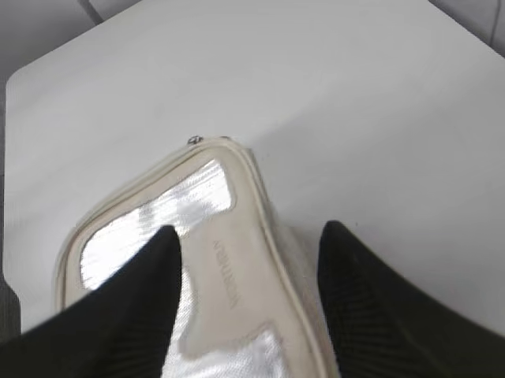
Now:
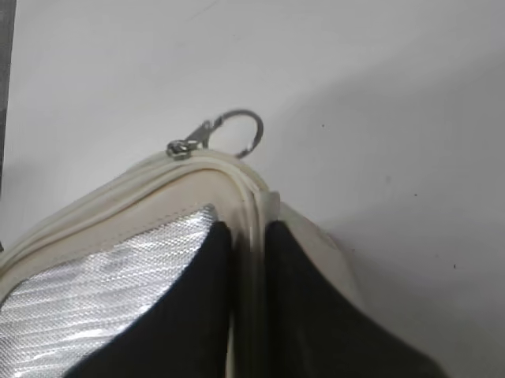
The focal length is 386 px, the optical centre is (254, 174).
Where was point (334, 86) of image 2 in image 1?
[268, 131]
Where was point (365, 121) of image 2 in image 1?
[289, 149]
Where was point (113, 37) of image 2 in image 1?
[105, 115]
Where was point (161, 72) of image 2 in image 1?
[147, 135]
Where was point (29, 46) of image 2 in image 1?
[28, 127]
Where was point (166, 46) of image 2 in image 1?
[149, 117]
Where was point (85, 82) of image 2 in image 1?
[83, 148]
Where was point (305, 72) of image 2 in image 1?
[250, 125]
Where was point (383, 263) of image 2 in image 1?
[308, 225]
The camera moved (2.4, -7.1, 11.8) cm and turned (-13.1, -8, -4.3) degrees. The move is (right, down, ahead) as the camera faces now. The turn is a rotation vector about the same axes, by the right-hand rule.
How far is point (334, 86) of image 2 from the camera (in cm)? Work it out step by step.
In image 1: (268, 131)
Lens distortion: small
With the camera's turn undone = (268, 131) rotated by (13.1, 8, 4.3) degrees = (332, 39)
Disparity in y = 39 - 86 = -47 px
Pixels from centre = 39 - 174 = -135 px
Depth = (focal length * move down - pixels from centre * move ahead) / disparity = (386 * (-7.1) - (-135) * 11.8) / (-47) = (-2740.6 - (-1593)) / (-47) = -1147.6 / (-47) = 24.4 cm
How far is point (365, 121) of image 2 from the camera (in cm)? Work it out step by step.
In image 1: (289, 149)
Lens distortion: small
With the camera's turn undone = (289, 149) rotated by (13.1, 8, 4.3) degrees = (353, 61)
Disparity in y = 61 - 121 = -60 px
Pixels from centre = 61 - 174 = -113 px
Depth = (focal length * move down - pixels from centre * move ahead) / disparity = (386 * (-7.1) - (-113) * 11.8) / (-60) = (-2740.6 - (-1333.4)) / (-60) = -1407.2 / (-60) = 23.5 cm
